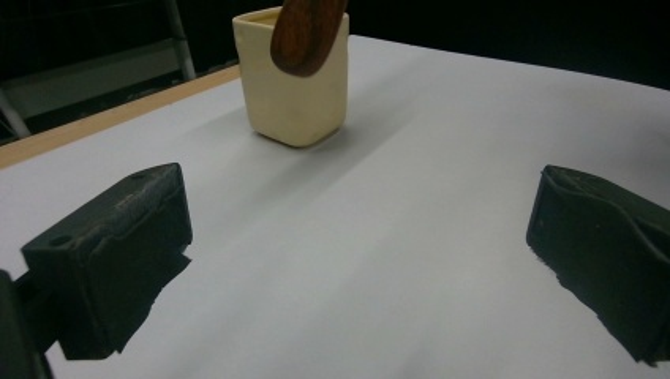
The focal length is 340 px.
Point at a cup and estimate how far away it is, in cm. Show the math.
Pixel: (296, 106)
Endpoints: (240, 76), (346, 76)
Apparent size = 346 - 240 = 106 px
True size ≈ 9.8 cm
Depth = focal length * true size / apparent size = 340 * 9.8 / 106 = 31.4 cm
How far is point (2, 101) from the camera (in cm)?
121.8
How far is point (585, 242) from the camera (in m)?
0.07
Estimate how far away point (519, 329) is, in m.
0.18
